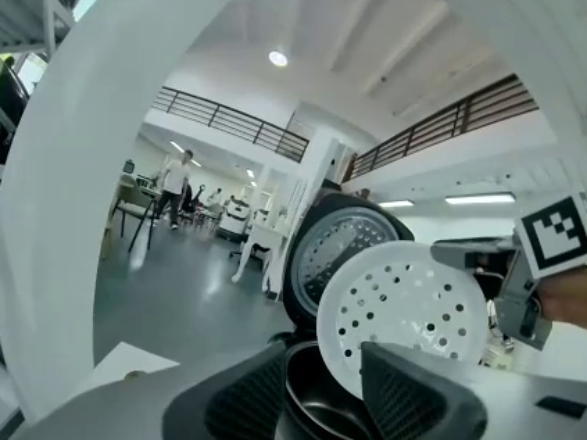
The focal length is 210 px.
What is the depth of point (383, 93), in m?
5.005
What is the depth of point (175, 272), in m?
2.059
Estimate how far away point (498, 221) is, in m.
2.657
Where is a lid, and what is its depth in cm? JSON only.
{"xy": [342, 225], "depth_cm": 36.7}
